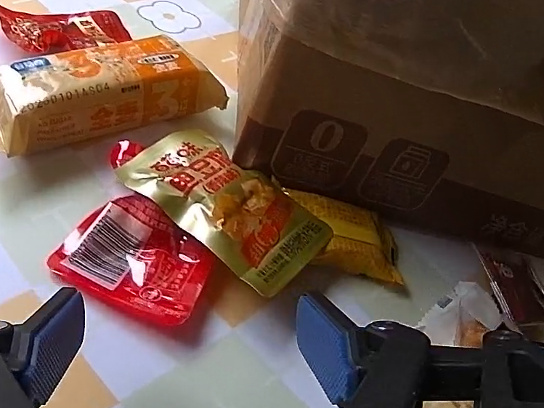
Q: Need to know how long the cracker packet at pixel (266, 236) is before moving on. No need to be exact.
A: 86 mm
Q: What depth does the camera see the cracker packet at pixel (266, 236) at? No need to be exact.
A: 221 mm
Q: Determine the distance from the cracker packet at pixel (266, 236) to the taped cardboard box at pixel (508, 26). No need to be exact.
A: 131 mm
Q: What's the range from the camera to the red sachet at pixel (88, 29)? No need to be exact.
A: 317 mm
